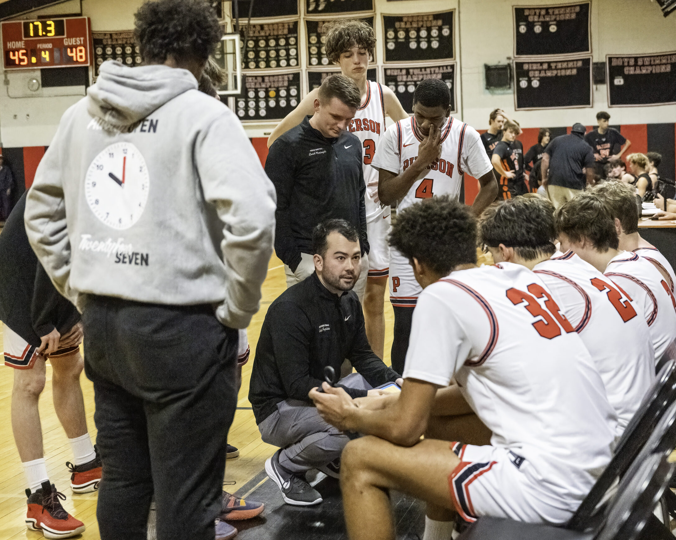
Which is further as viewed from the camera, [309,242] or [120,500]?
[309,242]

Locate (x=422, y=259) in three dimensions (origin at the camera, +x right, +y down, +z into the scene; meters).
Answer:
(0.23, -0.03, 2.25)

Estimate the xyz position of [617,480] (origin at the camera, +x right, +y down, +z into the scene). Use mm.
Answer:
(836, 629, 2412)

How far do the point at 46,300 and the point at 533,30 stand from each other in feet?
47.0

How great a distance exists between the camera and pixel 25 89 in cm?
1843

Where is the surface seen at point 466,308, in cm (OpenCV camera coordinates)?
(32, 9, 201)

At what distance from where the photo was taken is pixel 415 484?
208 centimetres

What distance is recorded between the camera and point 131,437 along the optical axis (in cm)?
200

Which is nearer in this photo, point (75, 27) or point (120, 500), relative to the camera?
point (120, 500)

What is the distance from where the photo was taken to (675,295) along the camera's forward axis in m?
3.48

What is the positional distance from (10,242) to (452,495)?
6.17 feet

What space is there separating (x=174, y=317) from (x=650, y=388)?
4.81 feet

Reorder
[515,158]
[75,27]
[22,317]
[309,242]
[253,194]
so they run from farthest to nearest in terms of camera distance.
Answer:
[75,27]
[515,158]
[309,242]
[22,317]
[253,194]

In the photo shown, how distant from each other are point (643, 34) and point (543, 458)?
49.3 ft

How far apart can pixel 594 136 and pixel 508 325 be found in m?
13.3

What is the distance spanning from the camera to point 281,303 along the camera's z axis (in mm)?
3400

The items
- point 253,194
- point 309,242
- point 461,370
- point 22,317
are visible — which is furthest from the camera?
point 309,242

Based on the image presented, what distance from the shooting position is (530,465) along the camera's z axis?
195 cm

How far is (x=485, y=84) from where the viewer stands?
1612 centimetres

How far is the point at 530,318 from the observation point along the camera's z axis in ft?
6.71

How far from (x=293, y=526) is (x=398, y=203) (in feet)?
6.45

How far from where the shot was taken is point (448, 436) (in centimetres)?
247

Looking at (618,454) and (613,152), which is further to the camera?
(613,152)
